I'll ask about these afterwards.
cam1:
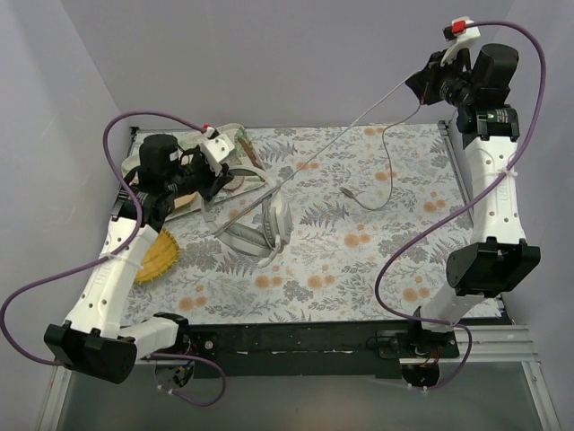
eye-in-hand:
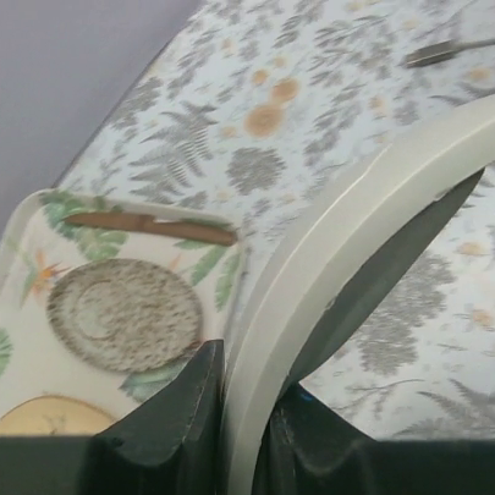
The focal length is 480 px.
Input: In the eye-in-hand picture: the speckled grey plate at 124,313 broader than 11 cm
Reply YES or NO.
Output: YES
